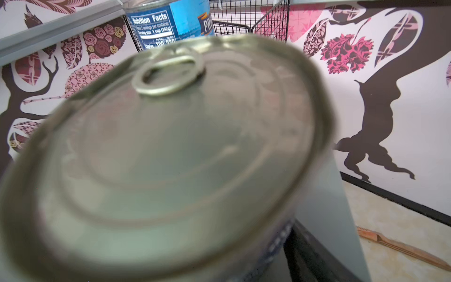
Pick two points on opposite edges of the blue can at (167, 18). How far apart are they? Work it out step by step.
True size ≈ 7.6 cm
Edges: (131, 25), (209, 12)
Size in the image = √((209 − 131)² + (25 − 12)²) = 79 px
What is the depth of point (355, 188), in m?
0.439
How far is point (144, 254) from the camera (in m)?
0.079
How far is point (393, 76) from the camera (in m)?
0.306
